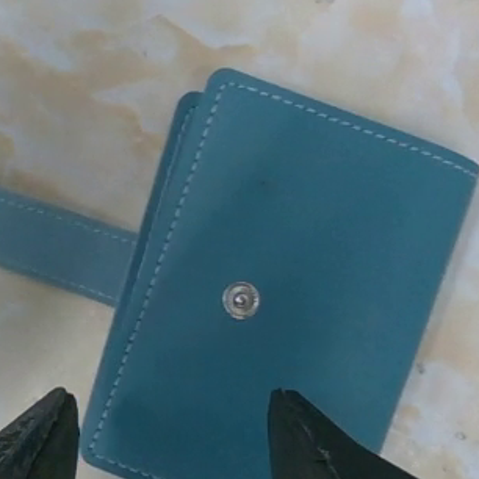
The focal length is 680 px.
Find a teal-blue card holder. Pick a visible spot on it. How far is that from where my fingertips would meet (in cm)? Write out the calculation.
Where the fingertips would meet: pixel (175, 401), depth ≈ 14.9 cm
Teal-blue card holder: pixel (268, 284), depth ≈ 16.7 cm
Ahead = object depth - fingertip depth = 16.7 - 14.9 = 1.8 cm
Right of the fingertips ≈ 2.2 cm
Down from the fingertips ≈ -2.6 cm
Distance = sqrt(ahead^2 + right^2 + down^2) = sqrt(1.8^2 + 2.2^2 + (-2.6)^2) = 3.9 cm
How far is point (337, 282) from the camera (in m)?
0.167
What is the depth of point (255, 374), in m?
0.169
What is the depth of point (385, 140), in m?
0.166
